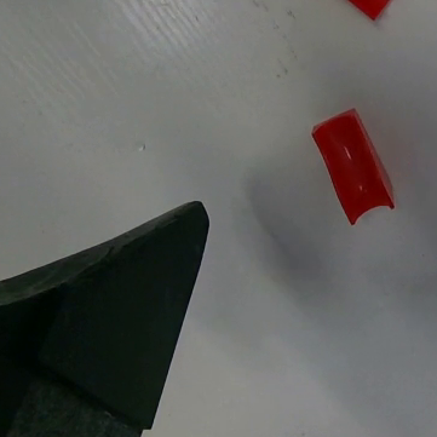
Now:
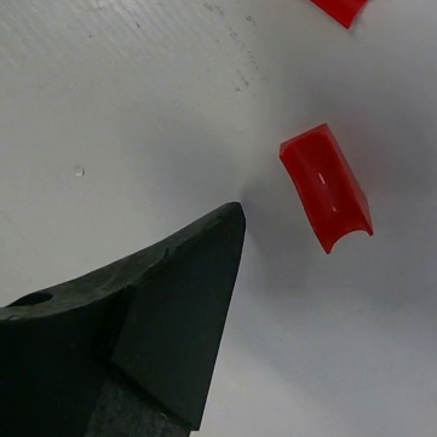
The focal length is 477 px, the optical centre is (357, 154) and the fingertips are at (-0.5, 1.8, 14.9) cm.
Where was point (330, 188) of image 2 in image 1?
[357, 166]
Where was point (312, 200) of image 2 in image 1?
[340, 176]
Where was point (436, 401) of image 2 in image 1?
out of view
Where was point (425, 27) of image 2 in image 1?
out of view
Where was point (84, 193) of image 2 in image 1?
[143, 166]
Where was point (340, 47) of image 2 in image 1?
[368, 38]
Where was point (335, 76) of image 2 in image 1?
[363, 65]
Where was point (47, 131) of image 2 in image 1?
[117, 109]
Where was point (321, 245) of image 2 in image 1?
[347, 216]
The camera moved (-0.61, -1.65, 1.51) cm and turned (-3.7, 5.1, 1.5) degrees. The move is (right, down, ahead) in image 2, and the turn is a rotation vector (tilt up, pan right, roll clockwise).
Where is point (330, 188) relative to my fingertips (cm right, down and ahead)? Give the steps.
Same point in image 1: (357, 166)
Lens distortion: small
Corrected for the turn = (357, 166) rotated by (3.7, -5.1, -1.5) degrees = (314, 136)
Parallax in y = 136 − 188 = -52 px
Pixels from centre = 136 − 154 = -18 px
Depth = (focal length × move down − pixels from centre × move ahead) / parallax = (477 × (-1.65) − (-18) × 1.51) / (-52) = (-787.05 − (-27.18)) / (-52) = -759.87 / (-52) = 14.6 cm
Right of the camera = (x − centre x) × depth / focal length = (330 − 357) × 14.6 / 477 = -0.8 cm
Down from the camera = (y − centre y) × depth / focal length = (188 − 154) × 14.6 / 477 = 1.0 cm
From the fingertips = (right, down, depth) − fingertips = (-0.8, 1.0, 14.6) − (-0.5, 1.8, 14.9) = (-0.3, -0.8, -0.3) cm
Would the fingertips close on that exact spot? yes
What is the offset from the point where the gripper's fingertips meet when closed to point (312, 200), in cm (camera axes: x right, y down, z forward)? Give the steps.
Same point in image 1: (340, 176)
Lens distortion: small
Corrected for the turn = (340, 176) rotated by (3.7, -5.1, -1.5) degrees = (297, 146)
Parallax in y = 146 − 200 = -54 px
Pixels from centre = 146 − 154 = -8 px
Depth = (focal length × move down − pixels from centre × move ahead) / parallax = (477 × (-1.65) − (-8) × 1.51) / (-54) = (-787.05 − (-12.08)) / (-54) = -774.97 / (-54) = 14.4 cm
Right of the camera = (x − centre x) × depth / focal length = (312 − 357) × 14.4 / 477 = -1.4 cm
Down from the camera = (y − centre y) × depth / focal length = (200 − 154) × 14.4 / 477 = 1.4 cm
From the fingertips = (right, down, depth) − fingertips = (-1.4, 1.4, 14.4) − (-0.5, 1.8, 14.9) = (-0.9, -0.4, -0.5) cm
Would the fingertips close on that exact spot? yes
